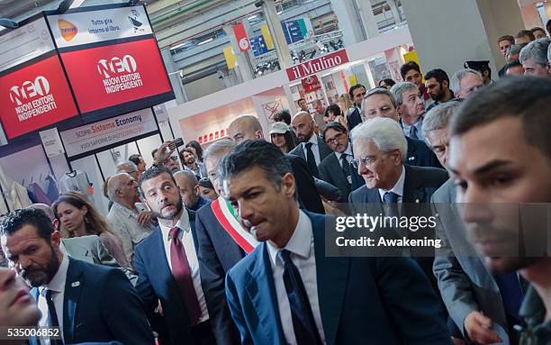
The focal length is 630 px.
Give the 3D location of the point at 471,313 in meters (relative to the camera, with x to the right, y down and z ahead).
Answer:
(0.68, 0.49, 2.20)

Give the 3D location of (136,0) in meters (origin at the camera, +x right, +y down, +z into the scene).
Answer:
(-2.48, -3.07, 11.28)

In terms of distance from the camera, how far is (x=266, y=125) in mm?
17359

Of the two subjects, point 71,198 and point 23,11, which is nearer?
point 71,198

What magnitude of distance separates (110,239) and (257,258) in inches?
117

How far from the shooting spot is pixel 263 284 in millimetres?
2172

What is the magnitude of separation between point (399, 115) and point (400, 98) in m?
0.27

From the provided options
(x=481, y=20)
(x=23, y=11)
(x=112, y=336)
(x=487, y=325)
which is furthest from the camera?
(x=23, y=11)

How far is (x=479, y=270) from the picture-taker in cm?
226

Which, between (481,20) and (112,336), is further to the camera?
(481,20)

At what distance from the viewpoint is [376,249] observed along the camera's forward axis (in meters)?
2.03

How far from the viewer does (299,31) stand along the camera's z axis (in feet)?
79.4

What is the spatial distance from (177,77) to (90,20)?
19781 mm

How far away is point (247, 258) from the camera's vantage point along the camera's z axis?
2314 millimetres

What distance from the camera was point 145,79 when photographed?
11172 millimetres

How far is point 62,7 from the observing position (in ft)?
33.2

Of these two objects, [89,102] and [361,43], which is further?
[361,43]

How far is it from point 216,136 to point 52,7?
5387mm

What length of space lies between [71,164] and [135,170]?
403 centimetres

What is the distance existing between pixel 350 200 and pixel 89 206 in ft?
8.56

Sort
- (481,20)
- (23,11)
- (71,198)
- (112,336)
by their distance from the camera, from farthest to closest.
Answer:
(23,11) → (481,20) → (71,198) → (112,336)

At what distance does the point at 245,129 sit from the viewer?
223 inches

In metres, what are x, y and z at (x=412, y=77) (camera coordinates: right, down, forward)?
(1.61, -1.11, 7.43)
